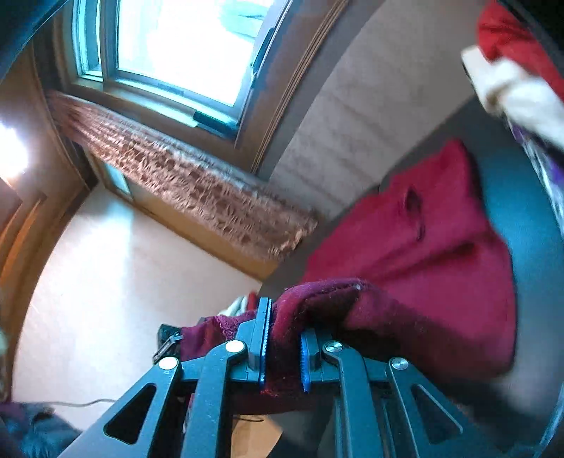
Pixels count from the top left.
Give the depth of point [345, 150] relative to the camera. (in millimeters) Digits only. 640
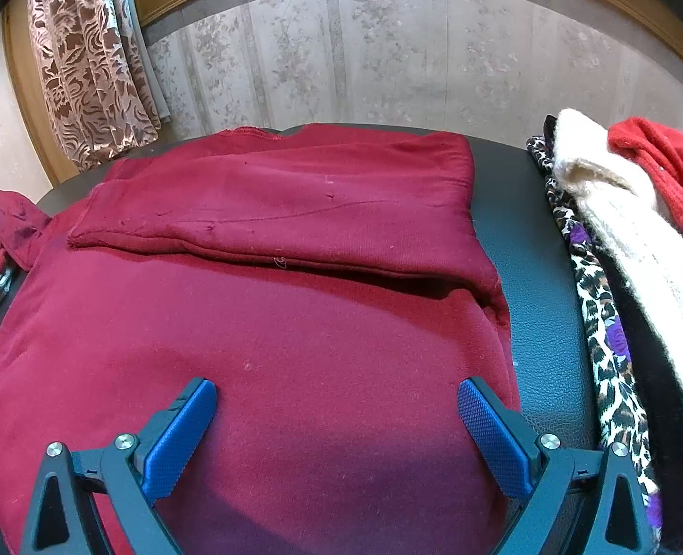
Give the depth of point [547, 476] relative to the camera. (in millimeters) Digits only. 44
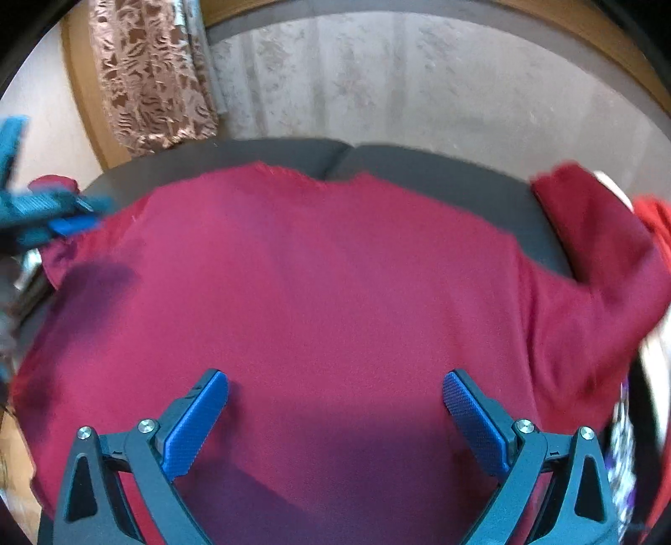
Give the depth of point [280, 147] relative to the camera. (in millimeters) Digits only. 339
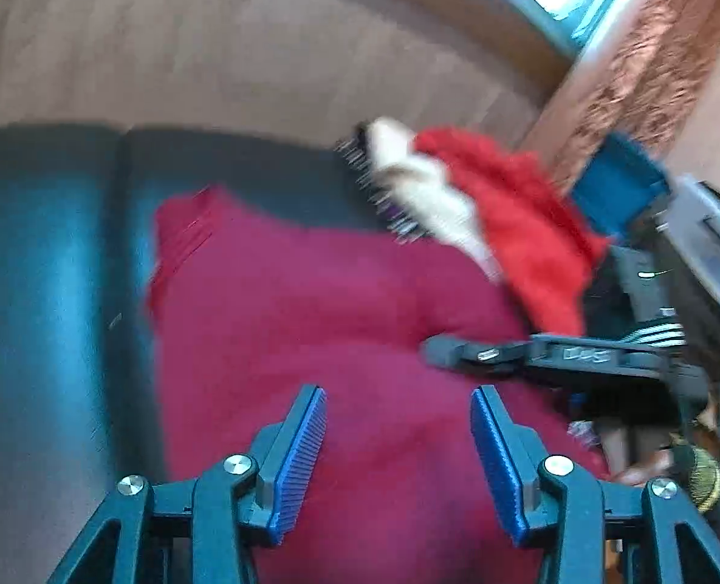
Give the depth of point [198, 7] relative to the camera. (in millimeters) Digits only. 432
